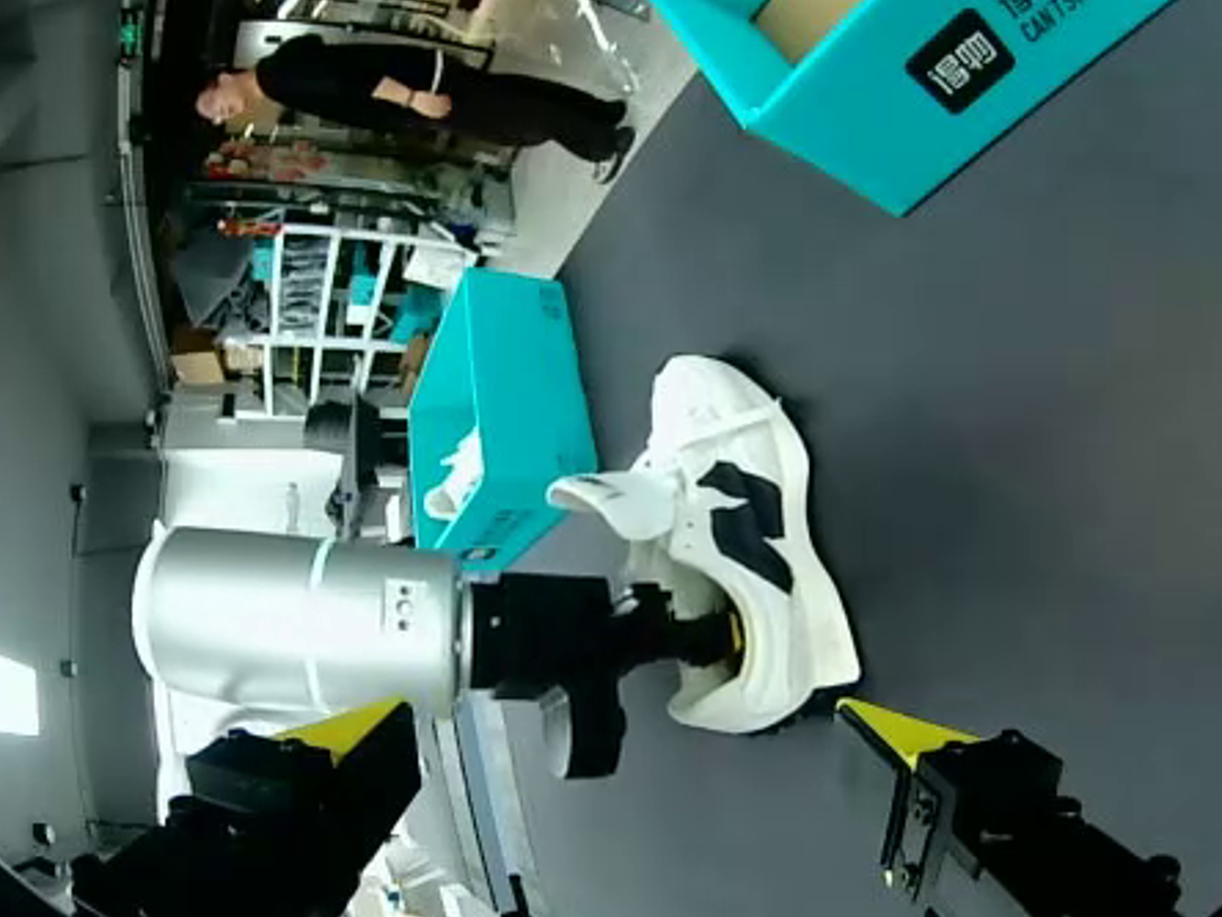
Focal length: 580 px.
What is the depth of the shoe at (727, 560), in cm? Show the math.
Real size ≈ 22.5 cm
Endpoints: (652, 427), (806, 701)
Size in the image = sqrt((806 - 652)^2 + (701 - 427)^2) = 314 px
Distance = focal length * real size / size in the image = 580 * 22.5 / 314 = 41.6 cm
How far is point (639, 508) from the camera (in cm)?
35.5
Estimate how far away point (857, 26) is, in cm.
18.4
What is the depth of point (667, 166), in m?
0.541
